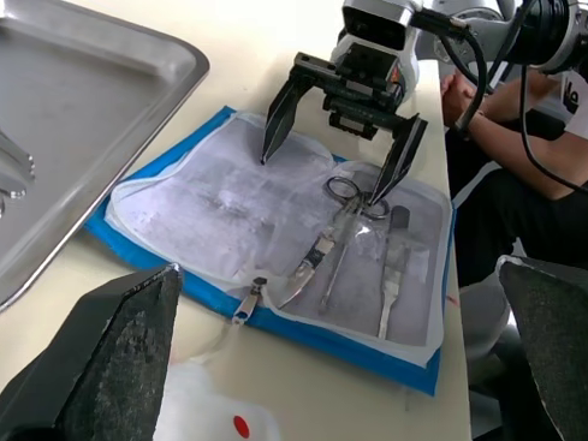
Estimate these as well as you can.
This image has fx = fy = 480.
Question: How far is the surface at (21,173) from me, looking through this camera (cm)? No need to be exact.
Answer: approx. 26 cm

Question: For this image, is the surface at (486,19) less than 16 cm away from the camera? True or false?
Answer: false

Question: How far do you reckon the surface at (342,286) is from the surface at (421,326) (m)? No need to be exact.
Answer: approx. 0.04 m

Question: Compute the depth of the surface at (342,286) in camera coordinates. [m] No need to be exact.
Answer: approx. 0.25 m

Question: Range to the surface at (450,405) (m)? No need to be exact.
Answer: approx. 0.21 m

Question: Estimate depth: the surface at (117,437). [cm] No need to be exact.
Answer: approx. 7 cm

